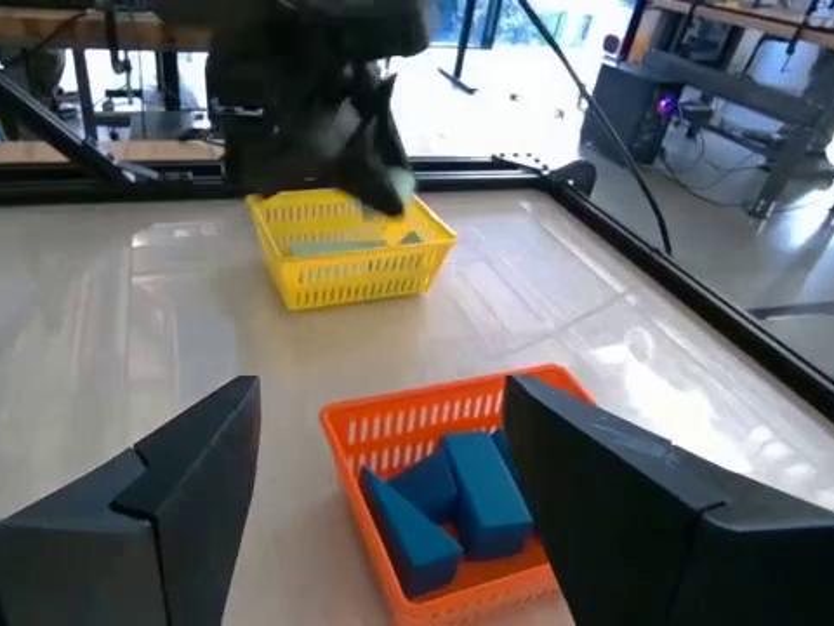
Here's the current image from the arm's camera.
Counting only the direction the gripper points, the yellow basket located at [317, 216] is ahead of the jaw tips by 412 mm.
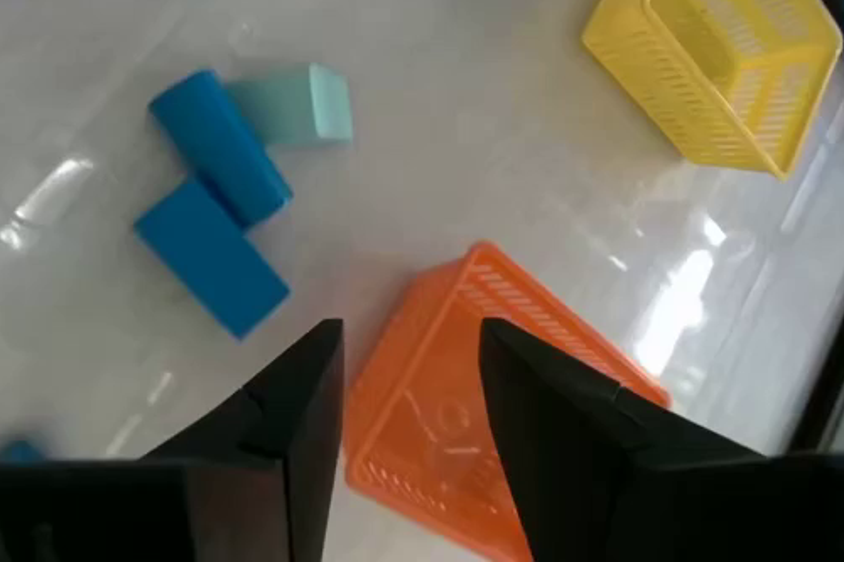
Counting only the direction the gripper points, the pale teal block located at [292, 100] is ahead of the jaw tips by 136 mm.
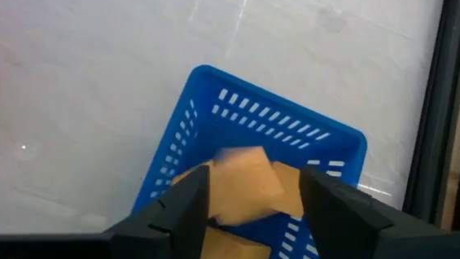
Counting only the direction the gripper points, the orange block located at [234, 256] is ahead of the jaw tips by 31 mm.
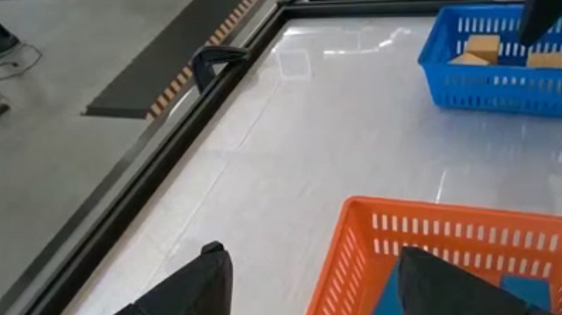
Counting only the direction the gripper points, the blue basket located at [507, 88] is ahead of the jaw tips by 317 mm.
